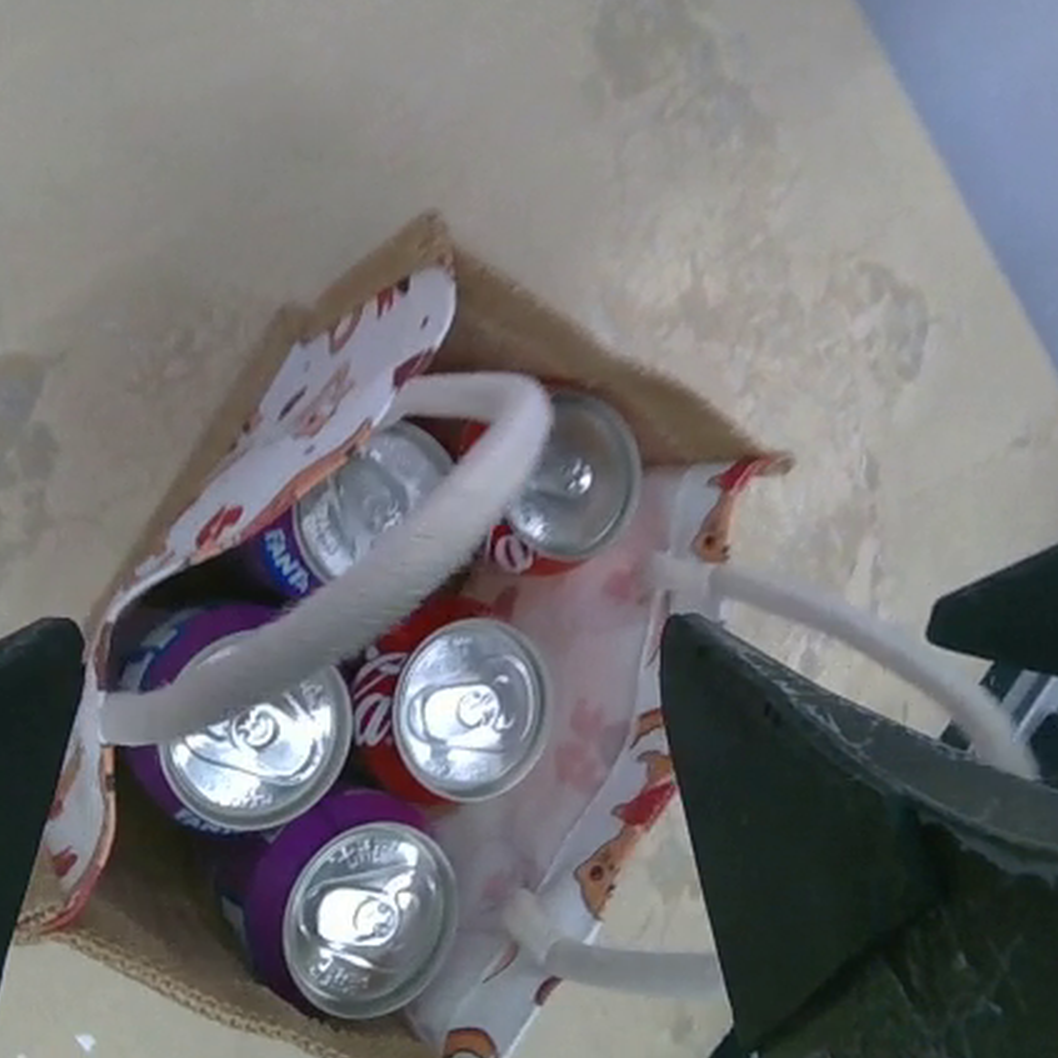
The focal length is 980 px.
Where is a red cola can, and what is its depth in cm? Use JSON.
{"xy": [451, 689], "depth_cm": 28.8}
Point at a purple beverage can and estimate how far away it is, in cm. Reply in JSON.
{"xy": [341, 904], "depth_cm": 27.1}
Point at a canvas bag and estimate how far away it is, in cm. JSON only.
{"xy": [501, 976], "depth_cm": 26.8}
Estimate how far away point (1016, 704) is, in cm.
57.8
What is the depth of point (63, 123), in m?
0.366
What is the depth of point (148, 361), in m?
0.373
